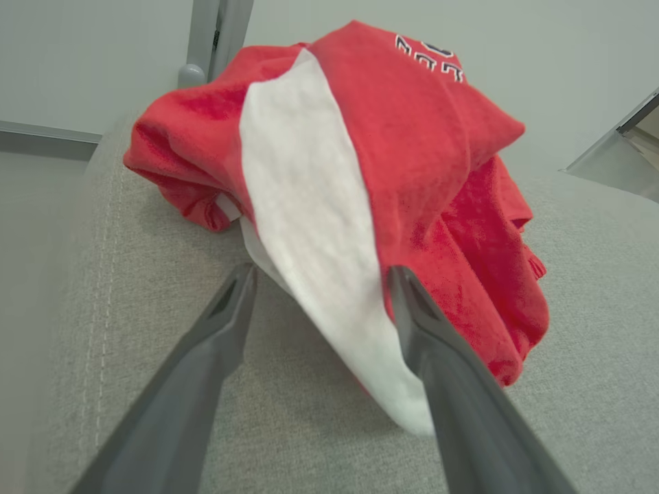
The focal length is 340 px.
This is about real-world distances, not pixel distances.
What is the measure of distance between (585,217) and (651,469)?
27.6 centimetres

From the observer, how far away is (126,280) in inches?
6.90

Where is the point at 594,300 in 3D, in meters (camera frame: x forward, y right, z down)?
(0.289, 0.222, 0.045)

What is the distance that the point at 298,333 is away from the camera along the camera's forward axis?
6.71 inches

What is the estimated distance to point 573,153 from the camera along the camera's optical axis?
92.5cm

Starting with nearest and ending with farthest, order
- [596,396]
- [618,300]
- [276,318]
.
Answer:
1. [276,318]
2. [596,396]
3. [618,300]

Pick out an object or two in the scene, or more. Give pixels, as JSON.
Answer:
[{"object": "clothing", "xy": [421, 137]}]

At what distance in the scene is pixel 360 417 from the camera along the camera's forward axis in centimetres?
15.6

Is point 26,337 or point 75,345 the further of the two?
point 26,337

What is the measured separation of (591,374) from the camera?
0.231m

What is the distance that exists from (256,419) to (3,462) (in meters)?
0.400

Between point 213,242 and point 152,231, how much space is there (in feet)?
0.124

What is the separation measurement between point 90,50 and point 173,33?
0.120 meters

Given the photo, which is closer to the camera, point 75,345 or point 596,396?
point 75,345

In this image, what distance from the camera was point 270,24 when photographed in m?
0.494

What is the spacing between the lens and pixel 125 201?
0.679 ft

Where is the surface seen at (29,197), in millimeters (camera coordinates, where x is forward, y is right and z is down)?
(507, -487, -80)

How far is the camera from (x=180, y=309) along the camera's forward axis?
0.547 feet
